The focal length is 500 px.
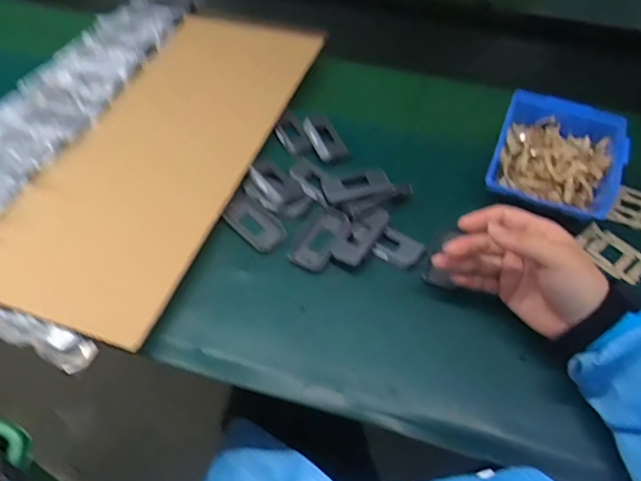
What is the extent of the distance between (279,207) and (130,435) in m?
0.80

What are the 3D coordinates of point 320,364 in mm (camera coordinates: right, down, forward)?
(0, 113, 449)

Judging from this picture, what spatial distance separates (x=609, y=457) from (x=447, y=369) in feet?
0.45

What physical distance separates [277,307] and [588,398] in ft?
0.91

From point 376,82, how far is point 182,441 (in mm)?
826

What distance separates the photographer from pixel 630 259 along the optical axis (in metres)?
0.49

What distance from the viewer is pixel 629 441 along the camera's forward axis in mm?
370

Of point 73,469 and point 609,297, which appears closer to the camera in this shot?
point 609,297

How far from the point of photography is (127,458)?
3.488 ft

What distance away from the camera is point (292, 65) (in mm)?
690

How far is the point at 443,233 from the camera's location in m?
0.52

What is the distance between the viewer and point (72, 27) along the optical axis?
71.0cm

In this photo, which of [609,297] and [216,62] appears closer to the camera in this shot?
[609,297]

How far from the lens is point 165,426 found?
106.7cm

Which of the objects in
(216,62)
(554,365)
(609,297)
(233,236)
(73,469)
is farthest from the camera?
(73,469)

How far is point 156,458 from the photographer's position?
105.4cm

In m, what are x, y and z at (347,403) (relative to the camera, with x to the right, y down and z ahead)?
(0.023, 0.138, 0.421)

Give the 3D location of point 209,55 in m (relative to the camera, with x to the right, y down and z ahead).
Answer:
(-0.154, -0.258, 0.689)

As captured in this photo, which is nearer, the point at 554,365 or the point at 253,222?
the point at 554,365

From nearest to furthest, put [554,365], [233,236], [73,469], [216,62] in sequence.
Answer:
1. [554,365]
2. [233,236]
3. [216,62]
4. [73,469]

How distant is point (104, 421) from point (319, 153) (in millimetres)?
849

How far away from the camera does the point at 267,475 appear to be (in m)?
0.47

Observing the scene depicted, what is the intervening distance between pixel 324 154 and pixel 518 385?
0.32 m
